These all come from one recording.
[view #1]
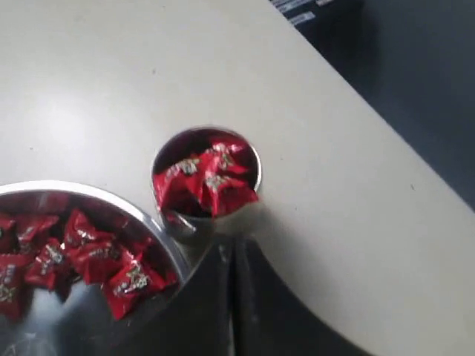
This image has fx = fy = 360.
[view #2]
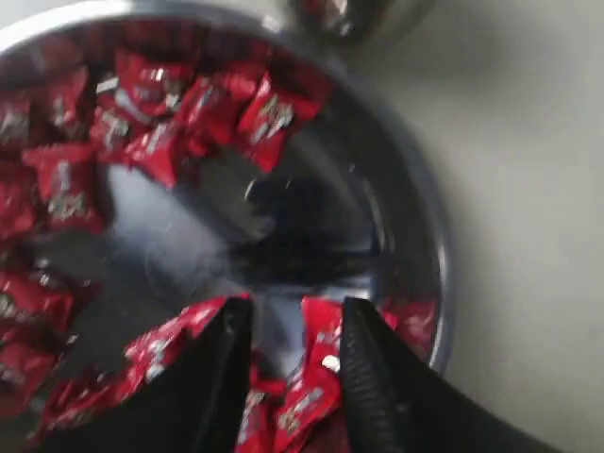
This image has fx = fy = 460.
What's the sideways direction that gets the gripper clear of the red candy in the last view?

Right.

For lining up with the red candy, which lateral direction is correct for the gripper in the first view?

Left.

